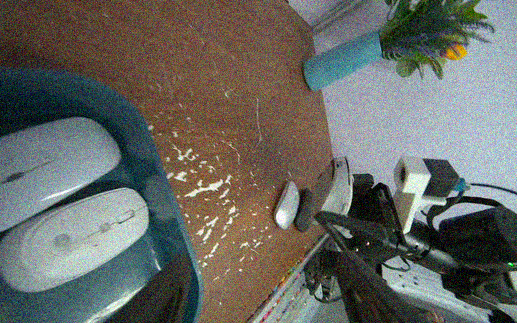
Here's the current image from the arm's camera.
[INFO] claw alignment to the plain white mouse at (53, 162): left 16.7 cm / up 2.0 cm
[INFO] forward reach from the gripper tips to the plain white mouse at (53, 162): 6.7 cm
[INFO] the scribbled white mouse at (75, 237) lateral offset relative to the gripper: left 14.9 cm
